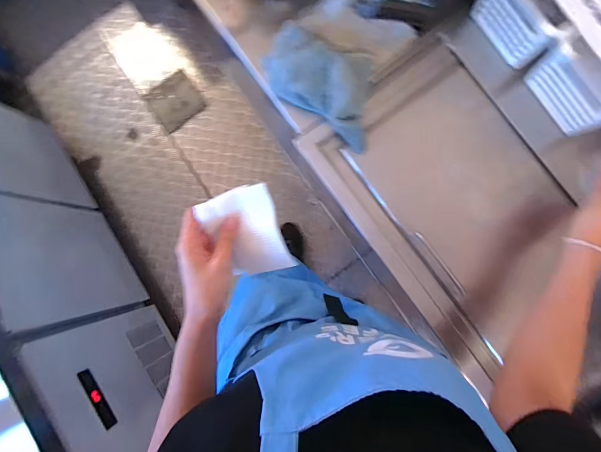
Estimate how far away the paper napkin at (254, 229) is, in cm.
44.0
